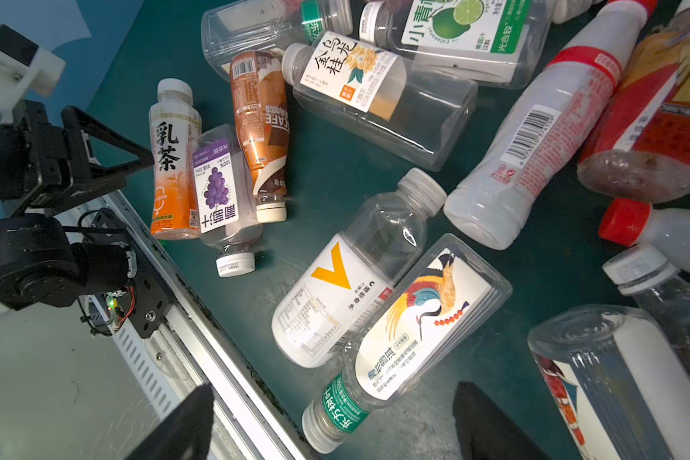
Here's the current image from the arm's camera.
Query: If the goal is to move the gripper toward the V-label bottle seen at (338, 290), is the correct sideways direction left or right?
Result: right
Query: What's the horizontal direction, as seen in this image, that the bird-label bottle seen at (419, 317) should be moved to line up with the gripper?
Result: left
